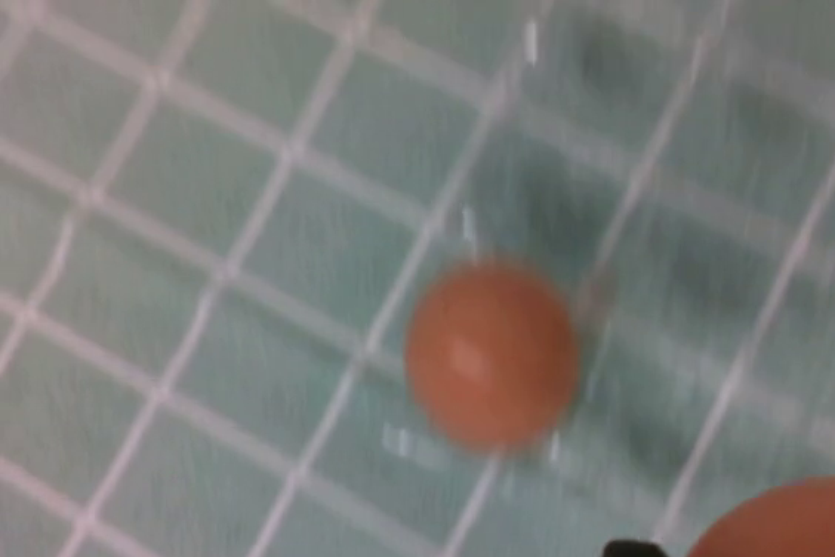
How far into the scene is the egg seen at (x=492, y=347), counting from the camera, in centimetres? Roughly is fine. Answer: 20 cm.
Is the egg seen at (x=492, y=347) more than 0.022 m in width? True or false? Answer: True.
